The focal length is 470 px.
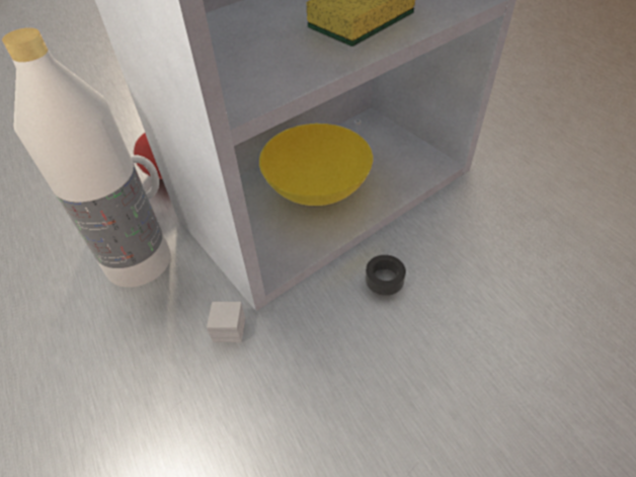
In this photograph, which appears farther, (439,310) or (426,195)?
(426,195)

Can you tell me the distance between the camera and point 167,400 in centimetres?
51.1

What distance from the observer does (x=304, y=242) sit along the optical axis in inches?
24.75

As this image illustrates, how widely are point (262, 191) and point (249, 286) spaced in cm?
19.8

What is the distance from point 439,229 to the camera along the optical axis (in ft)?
2.157

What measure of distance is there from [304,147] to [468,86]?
0.813ft

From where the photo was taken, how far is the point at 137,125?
0.844m

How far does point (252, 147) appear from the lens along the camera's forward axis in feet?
2.307

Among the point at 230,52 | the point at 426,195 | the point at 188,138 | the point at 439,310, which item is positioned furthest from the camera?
the point at 426,195

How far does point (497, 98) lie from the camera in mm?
858

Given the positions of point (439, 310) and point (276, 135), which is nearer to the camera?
point (439, 310)

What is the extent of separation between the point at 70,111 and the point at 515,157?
2.059 ft

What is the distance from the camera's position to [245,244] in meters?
0.491

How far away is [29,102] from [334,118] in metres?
0.465

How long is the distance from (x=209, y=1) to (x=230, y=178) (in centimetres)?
24.3

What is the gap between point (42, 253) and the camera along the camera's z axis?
25.74 inches

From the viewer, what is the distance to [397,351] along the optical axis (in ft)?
1.767

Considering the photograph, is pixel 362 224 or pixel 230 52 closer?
pixel 230 52

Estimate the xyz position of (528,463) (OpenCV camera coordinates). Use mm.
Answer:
(203, 217, 457)

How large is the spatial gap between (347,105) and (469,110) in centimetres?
21.0

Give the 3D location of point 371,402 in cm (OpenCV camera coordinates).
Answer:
(5.6, 17.4, 50.2)

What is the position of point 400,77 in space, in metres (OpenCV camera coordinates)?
(0.127, -0.249, 0.730)

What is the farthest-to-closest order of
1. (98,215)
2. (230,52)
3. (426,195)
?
(426,195) → (98,215) → (230,52)
